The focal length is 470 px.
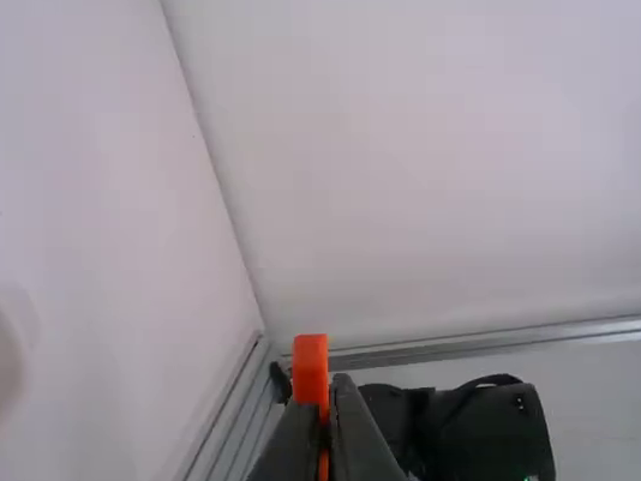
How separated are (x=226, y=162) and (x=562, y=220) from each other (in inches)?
25.34

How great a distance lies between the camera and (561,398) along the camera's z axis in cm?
89.0

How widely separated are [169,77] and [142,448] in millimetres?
603

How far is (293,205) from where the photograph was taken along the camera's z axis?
93.5cm

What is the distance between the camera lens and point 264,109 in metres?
0.875

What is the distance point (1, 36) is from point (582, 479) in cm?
108.3

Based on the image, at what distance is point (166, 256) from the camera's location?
0.723 m

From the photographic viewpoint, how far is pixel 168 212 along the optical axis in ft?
2.453

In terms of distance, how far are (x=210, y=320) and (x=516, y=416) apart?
24.95 inches

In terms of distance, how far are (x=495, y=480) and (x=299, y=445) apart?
0.798ft

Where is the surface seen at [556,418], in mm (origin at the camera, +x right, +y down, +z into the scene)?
(447, 337, 885)

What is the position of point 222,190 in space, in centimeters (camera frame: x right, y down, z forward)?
(-19.8, -10.2, 95.0)

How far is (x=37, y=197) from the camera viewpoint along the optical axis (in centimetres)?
50.2

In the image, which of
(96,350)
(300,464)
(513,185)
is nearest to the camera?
(300,464)

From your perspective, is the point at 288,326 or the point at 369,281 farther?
the point at 288,326

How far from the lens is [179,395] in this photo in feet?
2.259

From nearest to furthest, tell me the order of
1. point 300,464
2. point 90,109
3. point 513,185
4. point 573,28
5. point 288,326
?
point 300,464 → point 90,109 → point 573,28 → point 513,185 → point 288,326

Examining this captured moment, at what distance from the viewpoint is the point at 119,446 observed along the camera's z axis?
554mm

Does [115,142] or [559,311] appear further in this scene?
[559,311]

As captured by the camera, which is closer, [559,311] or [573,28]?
[573,28]

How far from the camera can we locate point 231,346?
0.876 m

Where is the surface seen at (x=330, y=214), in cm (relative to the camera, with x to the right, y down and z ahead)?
(2.0, -5.2, 92.8)

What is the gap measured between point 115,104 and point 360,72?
0.407m
